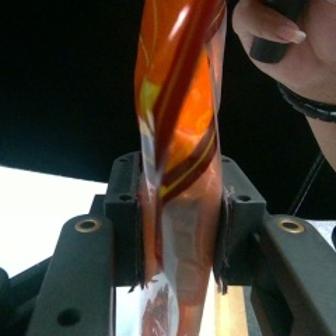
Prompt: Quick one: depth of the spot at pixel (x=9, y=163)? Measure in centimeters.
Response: 132 cm

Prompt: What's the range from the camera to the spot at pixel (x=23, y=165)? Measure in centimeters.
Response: 131 cm

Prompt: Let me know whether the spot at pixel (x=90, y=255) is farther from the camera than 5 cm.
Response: yes

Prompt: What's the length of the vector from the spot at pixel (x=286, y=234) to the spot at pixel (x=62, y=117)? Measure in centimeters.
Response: 121 cm

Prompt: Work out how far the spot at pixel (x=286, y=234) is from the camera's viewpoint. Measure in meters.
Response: 0.07 m

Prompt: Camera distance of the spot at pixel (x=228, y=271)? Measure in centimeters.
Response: 8 cm

